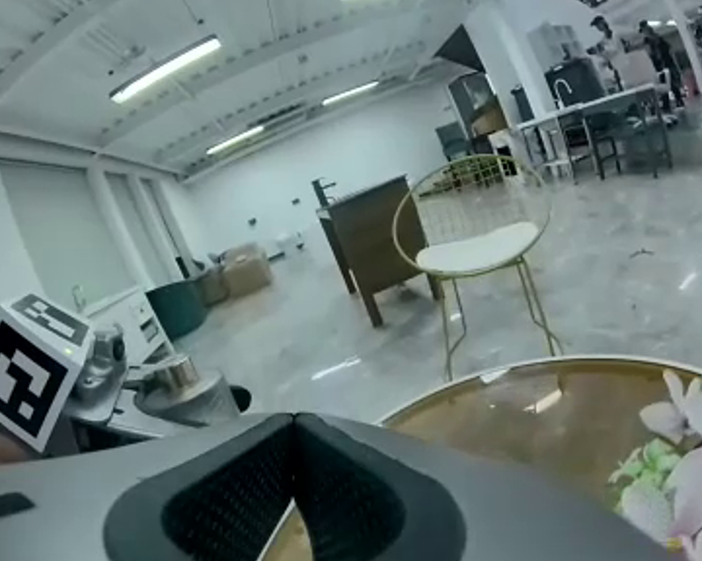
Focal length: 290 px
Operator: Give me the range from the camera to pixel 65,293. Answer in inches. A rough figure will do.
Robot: Roughly 83 in
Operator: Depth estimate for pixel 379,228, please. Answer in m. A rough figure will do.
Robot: Roughly 1.61 m
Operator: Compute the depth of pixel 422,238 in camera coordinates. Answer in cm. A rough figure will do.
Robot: Roughly 169 cm
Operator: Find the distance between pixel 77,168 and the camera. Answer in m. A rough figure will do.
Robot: Roughly 2.72 m
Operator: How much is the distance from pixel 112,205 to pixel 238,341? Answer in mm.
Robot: Roughly 2852 mm
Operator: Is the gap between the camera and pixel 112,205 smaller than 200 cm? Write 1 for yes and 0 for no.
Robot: 0
